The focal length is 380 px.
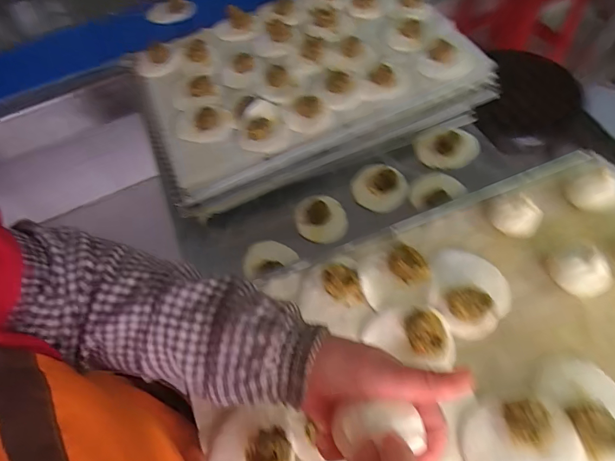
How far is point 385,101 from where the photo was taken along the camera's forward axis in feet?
2.231

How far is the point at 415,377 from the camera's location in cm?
23.6

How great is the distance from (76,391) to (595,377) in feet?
1.545

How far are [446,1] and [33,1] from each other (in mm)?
2029

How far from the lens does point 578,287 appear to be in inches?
17.02

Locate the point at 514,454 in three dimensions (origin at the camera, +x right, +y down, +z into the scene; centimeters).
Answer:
(19.6, 21.3, 37.3)

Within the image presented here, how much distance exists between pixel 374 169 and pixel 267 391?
52.2cm

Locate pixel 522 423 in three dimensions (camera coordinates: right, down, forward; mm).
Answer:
(197, 177, 360)

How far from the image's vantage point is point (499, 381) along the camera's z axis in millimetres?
404

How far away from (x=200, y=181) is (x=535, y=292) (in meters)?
0.497

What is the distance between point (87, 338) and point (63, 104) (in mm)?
787

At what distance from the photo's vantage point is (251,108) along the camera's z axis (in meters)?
0.650

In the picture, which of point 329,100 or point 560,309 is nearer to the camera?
point 560,309

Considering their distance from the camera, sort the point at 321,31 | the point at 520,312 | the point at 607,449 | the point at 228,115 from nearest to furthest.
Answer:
the point at 607,449 → the point at 520,312 → the point at 228,115 → the point at 321,31

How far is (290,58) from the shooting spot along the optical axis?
736mm

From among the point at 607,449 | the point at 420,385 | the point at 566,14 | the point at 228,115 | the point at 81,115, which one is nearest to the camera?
the point at 420,385

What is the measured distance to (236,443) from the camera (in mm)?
389

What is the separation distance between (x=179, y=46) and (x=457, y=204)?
2.085 ft

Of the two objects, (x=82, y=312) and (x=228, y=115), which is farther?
(x=228, y=115)

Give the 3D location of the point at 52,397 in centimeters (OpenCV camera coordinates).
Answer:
(-15.0, 9.8, 22.0)

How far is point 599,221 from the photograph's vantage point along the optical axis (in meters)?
0.498

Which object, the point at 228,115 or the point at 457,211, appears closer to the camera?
the point at 457,211

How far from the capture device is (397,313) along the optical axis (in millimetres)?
436
